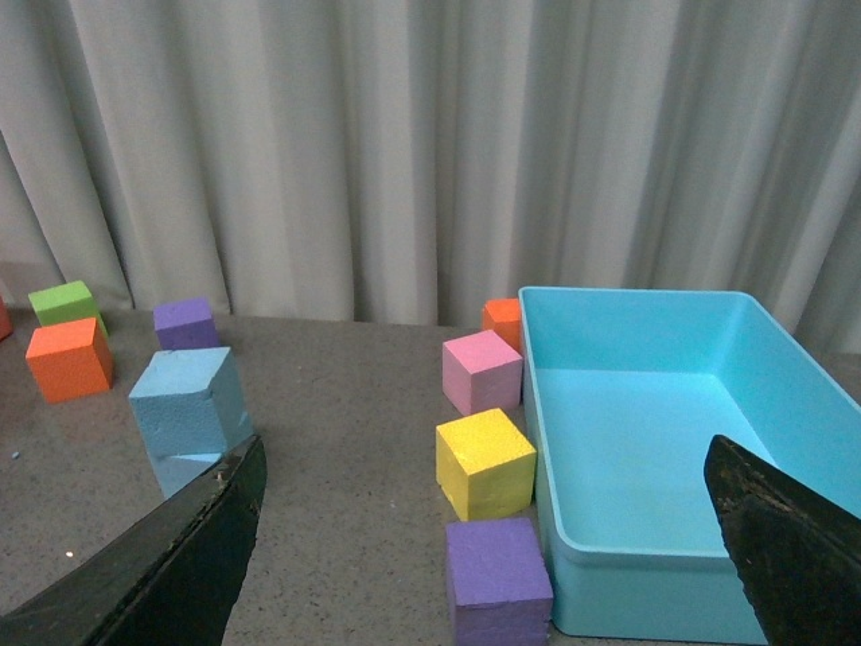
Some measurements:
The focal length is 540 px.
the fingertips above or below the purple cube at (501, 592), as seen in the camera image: Above.
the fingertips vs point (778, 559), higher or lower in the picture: Higher.
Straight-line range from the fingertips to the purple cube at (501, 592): 24.9 centimeters.
